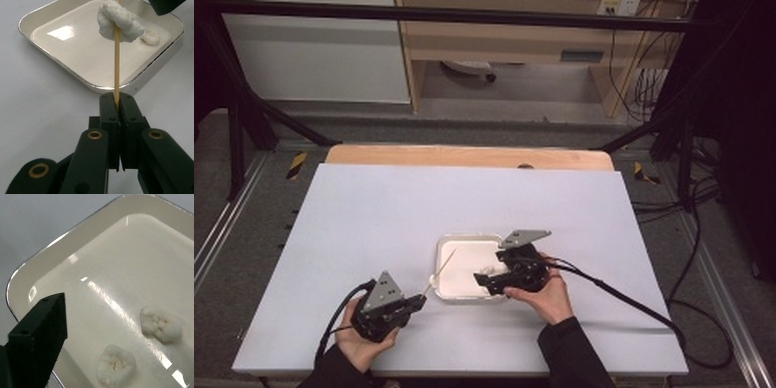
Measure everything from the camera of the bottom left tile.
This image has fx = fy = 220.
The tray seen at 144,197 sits 188 millimeters from the camera.
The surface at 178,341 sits 133 millimeters from the camera.
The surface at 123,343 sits 141 millimeters from the camera.
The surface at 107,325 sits 150 millimeters from the camera.
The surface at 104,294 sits 164 millimeters from the camera.
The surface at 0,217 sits 247 millimeters from the camera.
